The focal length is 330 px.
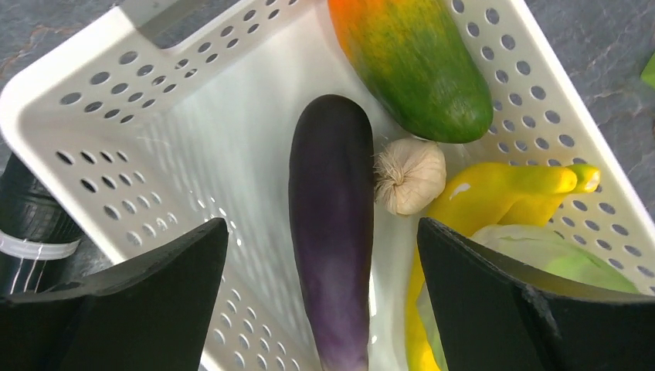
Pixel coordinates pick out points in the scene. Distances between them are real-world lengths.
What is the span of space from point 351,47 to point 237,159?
0.323 feet

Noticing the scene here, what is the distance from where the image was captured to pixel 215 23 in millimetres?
163

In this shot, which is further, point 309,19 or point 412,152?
point 309,19

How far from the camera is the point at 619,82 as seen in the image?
0.826 ft

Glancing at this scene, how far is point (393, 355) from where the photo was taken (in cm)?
23.9

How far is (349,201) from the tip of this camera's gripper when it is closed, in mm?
32

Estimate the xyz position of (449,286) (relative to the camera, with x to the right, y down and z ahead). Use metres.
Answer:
(0.041, 0.033, 0.112)

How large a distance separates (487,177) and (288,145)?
0.121m

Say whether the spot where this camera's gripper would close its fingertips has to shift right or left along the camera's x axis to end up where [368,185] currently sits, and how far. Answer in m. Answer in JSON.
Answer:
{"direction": "right", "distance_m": 0.025}

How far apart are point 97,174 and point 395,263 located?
18.5 cm

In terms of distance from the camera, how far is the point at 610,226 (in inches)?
7.12

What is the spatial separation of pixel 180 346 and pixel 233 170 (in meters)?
0.131

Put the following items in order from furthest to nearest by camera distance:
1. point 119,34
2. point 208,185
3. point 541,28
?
point 541,28 → point 208,185 → point 119,34

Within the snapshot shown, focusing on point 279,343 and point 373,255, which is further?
point 373,255

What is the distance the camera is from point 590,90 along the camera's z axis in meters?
0.249

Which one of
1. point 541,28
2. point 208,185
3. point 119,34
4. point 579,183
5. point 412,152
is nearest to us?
point 119,34

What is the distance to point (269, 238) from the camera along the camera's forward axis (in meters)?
0.223

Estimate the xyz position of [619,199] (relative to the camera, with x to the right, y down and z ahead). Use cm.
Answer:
(14.8, 0.6, 16.7)

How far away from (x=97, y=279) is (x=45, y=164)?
78 millimetres

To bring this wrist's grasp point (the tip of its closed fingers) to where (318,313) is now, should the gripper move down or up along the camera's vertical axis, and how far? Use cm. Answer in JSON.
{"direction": "down", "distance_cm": 5.6}

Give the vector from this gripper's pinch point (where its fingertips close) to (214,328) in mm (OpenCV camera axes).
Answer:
(-52, 51, 9)

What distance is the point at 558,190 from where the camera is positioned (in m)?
0.149

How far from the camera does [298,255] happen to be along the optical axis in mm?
191

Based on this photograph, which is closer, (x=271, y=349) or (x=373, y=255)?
(x=271, y=349)

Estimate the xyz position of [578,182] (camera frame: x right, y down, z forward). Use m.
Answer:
(0.114, -0.002, 0.149)

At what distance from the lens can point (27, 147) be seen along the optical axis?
0.414 ft

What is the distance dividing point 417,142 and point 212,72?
13.1 centimetres
